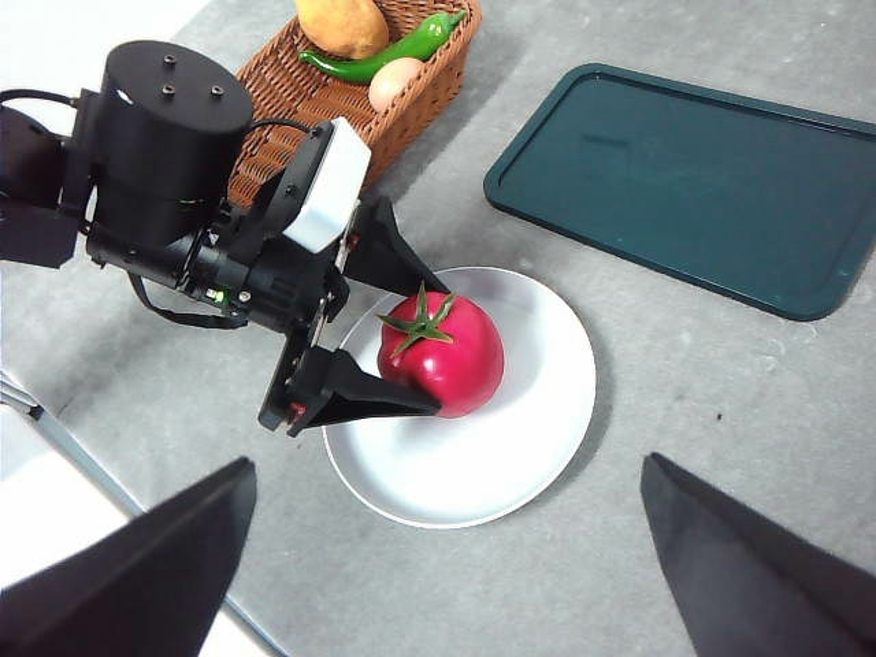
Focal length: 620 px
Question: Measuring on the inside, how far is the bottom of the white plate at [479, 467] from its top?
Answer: 1.4 cm

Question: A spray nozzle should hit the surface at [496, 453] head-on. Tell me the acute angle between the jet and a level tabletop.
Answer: 89°

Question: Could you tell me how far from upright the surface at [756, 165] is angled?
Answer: 89°

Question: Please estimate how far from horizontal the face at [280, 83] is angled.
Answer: 74°

